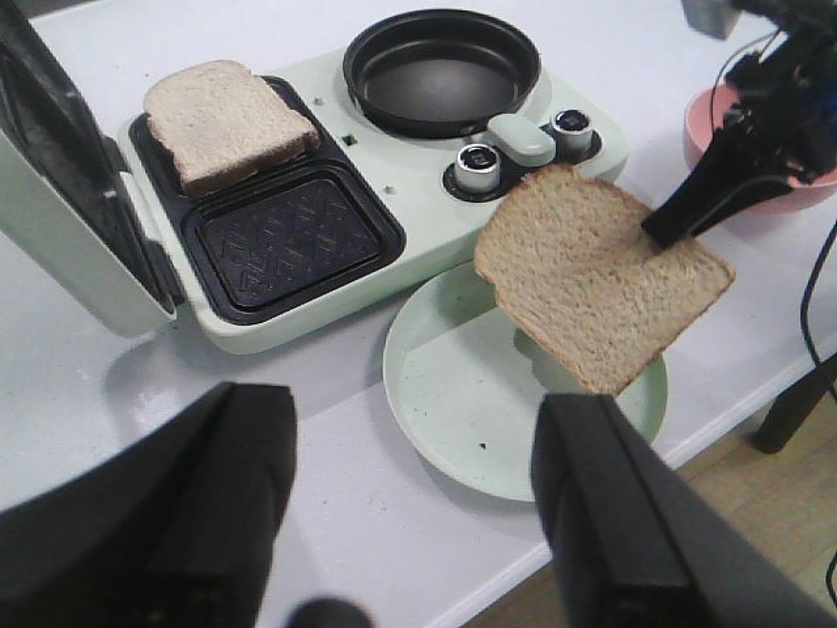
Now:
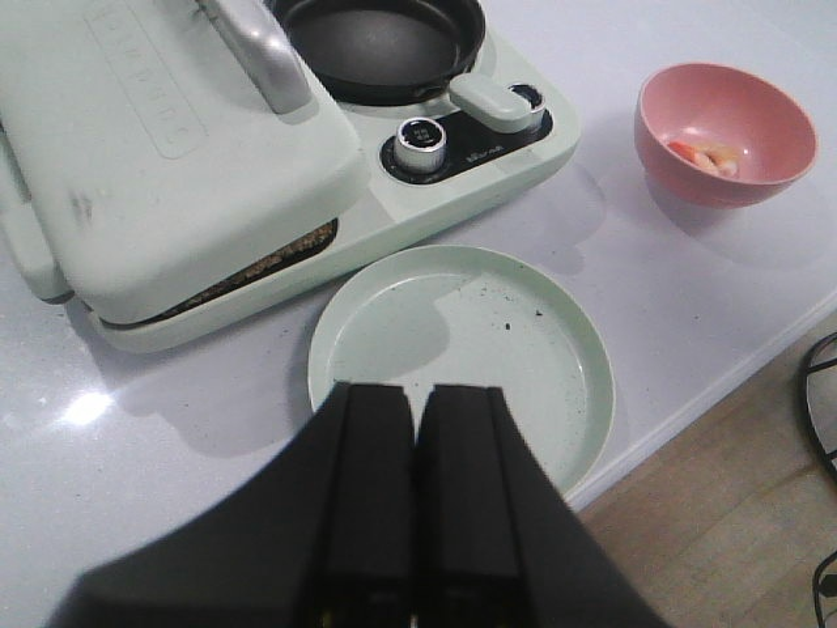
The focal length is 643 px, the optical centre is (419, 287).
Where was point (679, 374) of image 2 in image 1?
[737, 370]
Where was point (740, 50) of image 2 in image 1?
hidden
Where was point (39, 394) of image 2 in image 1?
[160, 393]
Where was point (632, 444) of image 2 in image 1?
[690, 434]
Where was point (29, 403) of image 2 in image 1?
[151, 401]
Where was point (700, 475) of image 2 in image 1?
[800, 510]
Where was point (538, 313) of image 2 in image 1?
hidden
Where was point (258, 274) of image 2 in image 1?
[338, 283]
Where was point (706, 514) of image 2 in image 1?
[809, 551]
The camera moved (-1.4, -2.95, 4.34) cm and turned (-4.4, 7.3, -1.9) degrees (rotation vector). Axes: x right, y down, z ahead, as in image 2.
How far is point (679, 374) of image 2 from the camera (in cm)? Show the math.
Match in image 1: (737, 370)
Lens distortion: small
With the camera's turn undone = (737, 370) rotated by (4.4, -7.3, 1.9) degrees = (637, 326)
Shift in y = 326 - 374 = -48 px
Pixels from centre = 326 - 287 = 39 px
Depth = (focal length * move down - pixels from centre * move ahead) / shift = (643 * (-2.95) - 39 * 4.34) / (-48) = (-1896.85 - 169.26) / (-48) = -2066.11 / (-48) = 43.0 cm
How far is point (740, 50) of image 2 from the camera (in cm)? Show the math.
Match in image 1: hidden, so can't triangulate
Depth by eye ≈ 63.6 cm
